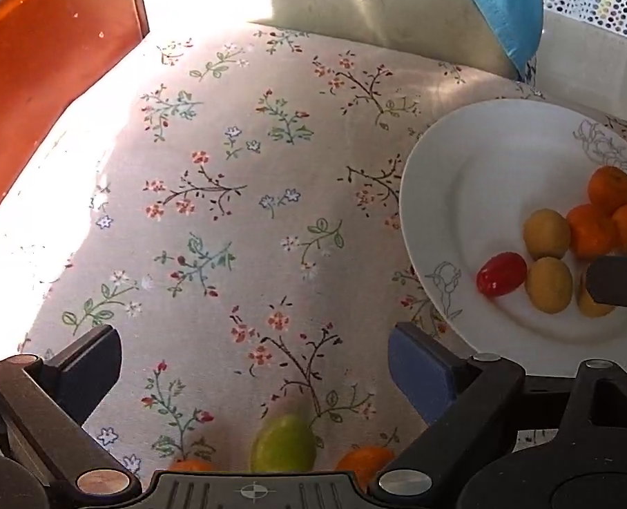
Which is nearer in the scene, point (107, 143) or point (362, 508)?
point (362, 508)

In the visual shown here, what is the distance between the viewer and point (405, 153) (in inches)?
12.61

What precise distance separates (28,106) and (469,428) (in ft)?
1.064

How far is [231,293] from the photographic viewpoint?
0.267 metres

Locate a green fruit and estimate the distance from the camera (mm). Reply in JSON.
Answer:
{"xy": [283, 443], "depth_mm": 205}

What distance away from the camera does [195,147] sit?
31.6cm

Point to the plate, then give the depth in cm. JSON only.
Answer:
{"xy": [462, 180], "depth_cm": 30.1}

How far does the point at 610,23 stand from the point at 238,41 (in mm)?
1111

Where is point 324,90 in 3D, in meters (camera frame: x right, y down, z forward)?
(0.009, -0.114, 0.348)

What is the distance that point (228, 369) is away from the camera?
24.4cm

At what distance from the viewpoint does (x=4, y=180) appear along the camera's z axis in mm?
289

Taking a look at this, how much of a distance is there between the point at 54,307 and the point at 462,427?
24.1cm

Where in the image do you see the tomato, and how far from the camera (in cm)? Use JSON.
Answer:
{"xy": [502, 273], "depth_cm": 25.3}

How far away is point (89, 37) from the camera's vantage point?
32.7cm

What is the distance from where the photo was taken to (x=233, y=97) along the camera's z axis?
343 millimetres

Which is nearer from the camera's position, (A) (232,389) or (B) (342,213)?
(A) (232,389)

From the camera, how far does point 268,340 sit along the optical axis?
0.254m

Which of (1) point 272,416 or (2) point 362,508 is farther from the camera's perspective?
(1) point 272,416

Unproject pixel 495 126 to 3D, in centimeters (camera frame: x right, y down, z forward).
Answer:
(12.2, -8.2, 32.0)

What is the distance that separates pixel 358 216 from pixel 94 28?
23.8 cm
